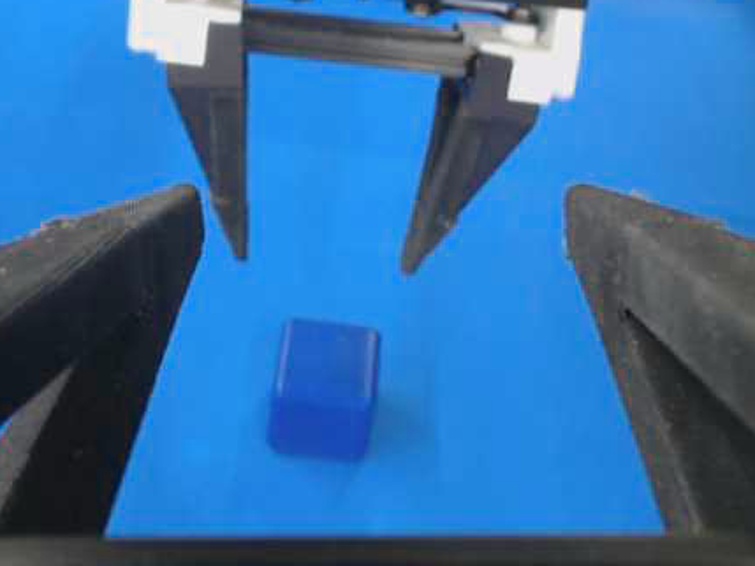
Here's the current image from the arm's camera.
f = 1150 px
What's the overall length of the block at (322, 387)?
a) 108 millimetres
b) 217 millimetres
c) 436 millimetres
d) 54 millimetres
d)
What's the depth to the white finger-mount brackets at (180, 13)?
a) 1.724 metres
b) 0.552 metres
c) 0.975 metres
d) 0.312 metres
d)
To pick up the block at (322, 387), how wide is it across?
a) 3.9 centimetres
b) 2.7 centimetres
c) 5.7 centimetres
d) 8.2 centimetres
a)
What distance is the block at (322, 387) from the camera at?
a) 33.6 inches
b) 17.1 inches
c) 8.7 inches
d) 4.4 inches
b)
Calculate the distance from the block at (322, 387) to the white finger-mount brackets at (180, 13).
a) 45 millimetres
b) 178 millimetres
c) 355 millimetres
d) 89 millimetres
b)
